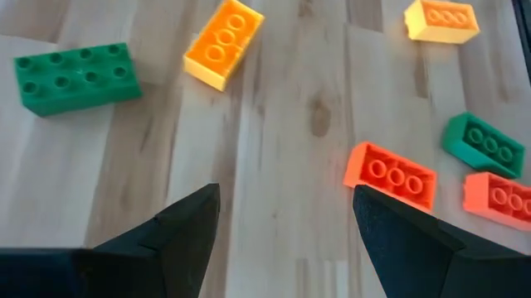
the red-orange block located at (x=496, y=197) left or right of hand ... right
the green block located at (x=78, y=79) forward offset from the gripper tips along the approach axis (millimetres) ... 73
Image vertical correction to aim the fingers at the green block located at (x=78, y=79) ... up
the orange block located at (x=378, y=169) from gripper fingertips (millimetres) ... 115
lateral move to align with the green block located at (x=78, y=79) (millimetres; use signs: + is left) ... +127
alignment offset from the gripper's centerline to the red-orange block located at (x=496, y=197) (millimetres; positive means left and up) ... [-179, -55]
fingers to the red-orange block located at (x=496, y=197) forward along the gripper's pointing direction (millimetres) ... 97
